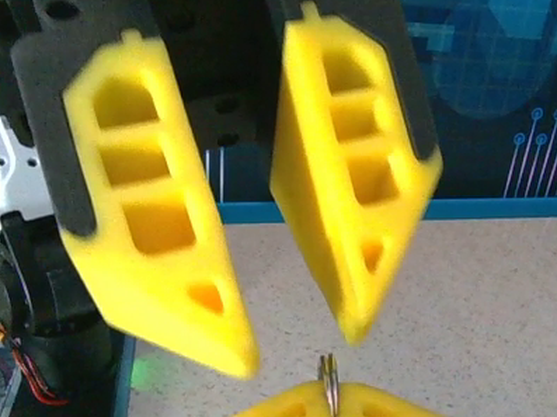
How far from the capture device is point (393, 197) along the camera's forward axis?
109 millimetres

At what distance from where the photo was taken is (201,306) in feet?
0.314

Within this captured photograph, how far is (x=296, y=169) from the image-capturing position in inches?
4.81

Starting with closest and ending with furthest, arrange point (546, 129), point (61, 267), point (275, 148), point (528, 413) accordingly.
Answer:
point (275, 148), point (61, 267), point (528, 413), point (546, 129)

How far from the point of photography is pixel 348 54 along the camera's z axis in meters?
0.113

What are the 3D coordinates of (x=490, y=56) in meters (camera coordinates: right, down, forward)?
(0.285, -0.204, 0.714)

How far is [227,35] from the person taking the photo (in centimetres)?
13.5

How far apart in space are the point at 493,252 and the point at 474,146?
0.185 m

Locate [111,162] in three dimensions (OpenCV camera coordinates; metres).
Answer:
(-0.029, -0.008, 0.100)

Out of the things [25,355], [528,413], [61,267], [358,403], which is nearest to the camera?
[358,403]

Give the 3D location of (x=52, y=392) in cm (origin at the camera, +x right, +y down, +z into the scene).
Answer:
(-16.4, 13.5, 41.7)

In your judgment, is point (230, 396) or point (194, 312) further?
point (230, 396)

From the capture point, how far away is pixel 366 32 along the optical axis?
0.374 ft

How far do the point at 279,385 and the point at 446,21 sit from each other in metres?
0.497

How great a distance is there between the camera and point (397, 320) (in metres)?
0.538

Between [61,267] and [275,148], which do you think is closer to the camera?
[275,148]

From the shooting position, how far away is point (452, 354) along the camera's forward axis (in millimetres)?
498

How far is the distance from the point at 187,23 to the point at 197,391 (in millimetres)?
376

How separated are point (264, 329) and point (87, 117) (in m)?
0.440

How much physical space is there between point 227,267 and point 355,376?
1.325 feet

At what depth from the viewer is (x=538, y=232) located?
717 millimetres

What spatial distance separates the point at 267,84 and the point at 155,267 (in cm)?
6.0

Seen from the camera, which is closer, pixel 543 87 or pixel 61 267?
pixel 61 267
